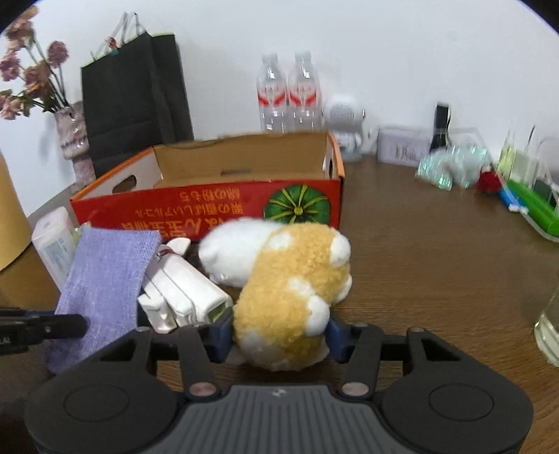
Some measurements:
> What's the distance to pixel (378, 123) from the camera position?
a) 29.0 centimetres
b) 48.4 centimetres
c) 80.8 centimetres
b)
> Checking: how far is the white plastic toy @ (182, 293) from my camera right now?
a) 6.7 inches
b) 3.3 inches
a)
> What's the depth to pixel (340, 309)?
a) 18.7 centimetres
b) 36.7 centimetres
a)
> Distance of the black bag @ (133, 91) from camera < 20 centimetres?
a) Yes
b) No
b)
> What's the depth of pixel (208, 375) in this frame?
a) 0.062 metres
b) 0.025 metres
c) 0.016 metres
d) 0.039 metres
a)
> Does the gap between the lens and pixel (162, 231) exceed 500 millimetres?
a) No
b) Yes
a)
